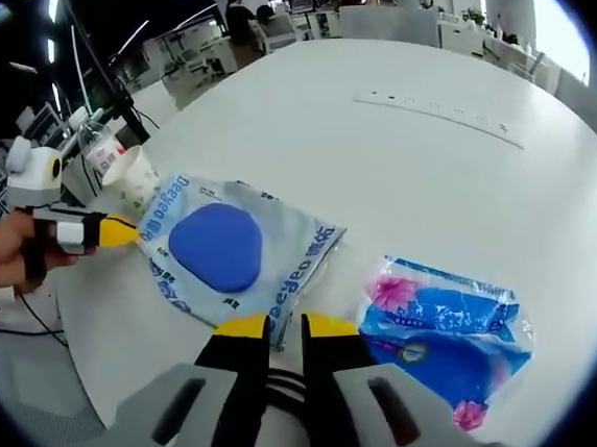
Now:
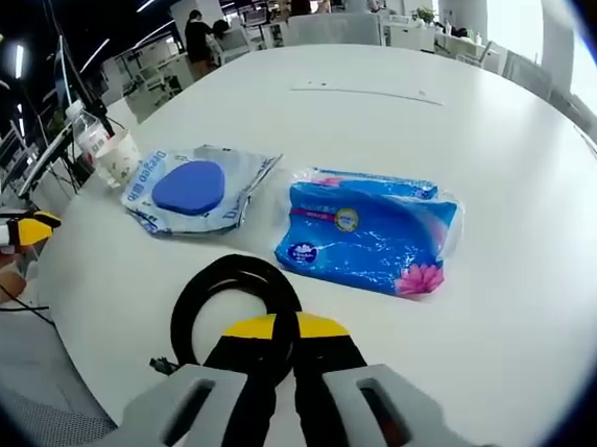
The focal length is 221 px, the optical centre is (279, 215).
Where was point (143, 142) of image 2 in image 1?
[169, 146]
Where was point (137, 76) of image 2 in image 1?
[178, 57]
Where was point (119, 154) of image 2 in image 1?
[129, 183]
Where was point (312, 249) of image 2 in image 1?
hidden
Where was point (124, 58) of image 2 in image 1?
[166, 39]
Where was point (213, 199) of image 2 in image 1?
[245, 276]
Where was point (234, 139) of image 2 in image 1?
[278, 170]
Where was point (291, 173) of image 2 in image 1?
[357, 255]
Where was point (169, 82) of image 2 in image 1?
[212, 65]
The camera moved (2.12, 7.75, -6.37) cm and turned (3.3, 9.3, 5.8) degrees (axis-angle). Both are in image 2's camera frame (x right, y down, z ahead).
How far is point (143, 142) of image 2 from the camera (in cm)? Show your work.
Match in image 1: (169, 146)
Lens distortion: too large to triangulate
Depth ~ 40.9 cm
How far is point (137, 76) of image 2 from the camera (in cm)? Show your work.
Match in image 1: (178, 57)
Lens distortion: too large to triangulate
Depth ~ 327.9 cm
